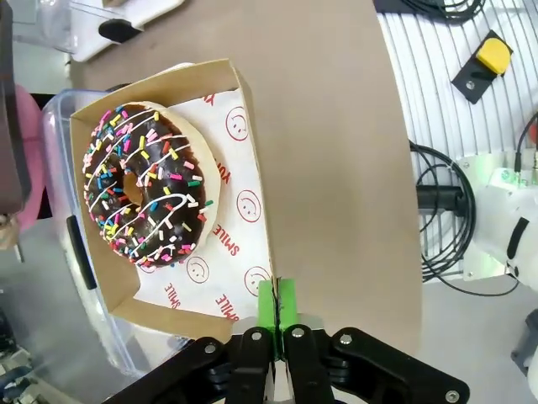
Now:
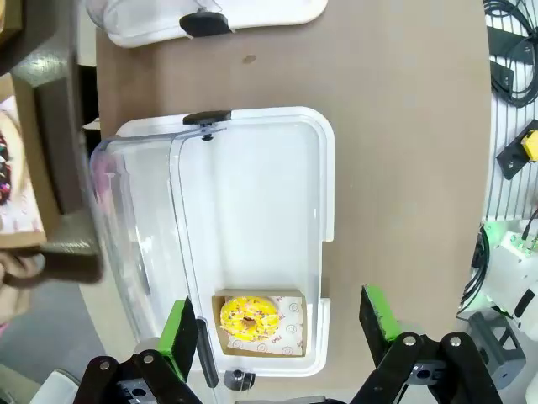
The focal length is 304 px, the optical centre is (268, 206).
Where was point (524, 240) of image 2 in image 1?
[518, 172]
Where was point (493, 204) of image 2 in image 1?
[467, 138]
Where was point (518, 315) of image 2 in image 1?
[511, 256]
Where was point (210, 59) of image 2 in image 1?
[131, 54]
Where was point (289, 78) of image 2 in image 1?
[180, 49]
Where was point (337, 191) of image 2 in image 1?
hidden
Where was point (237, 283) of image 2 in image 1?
hidden
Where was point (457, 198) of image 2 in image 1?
[362, 109]
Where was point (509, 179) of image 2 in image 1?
[477, 103]
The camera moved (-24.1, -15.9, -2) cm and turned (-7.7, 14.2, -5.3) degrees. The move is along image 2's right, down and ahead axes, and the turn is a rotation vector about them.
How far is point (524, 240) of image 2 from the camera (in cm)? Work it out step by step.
Match in image 1: (518, 172)
Lens distortion: too large to triangulate
Depth ≈ 50.5 cm
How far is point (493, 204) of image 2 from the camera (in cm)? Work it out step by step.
Match in image 1: (467, 138)
Lens distortion: too large to triangulate
Depth ≈ 53.7 cm
